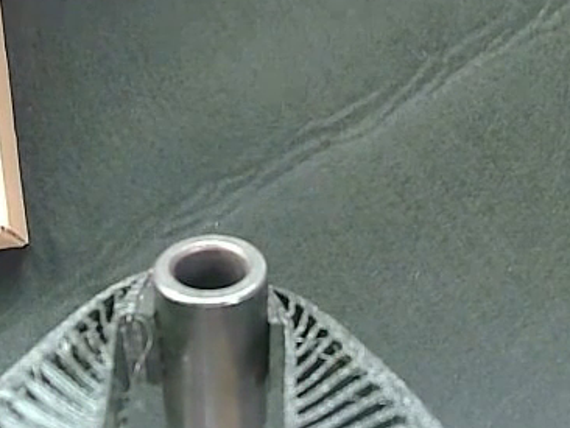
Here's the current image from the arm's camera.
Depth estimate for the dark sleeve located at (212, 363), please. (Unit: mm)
119 mm
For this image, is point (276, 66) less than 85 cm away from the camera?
Yes
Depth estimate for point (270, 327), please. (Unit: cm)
12.4 cm
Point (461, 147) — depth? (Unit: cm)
34.6 cm
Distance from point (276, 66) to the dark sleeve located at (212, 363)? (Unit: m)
0.247 m
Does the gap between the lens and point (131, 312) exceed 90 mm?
Yes
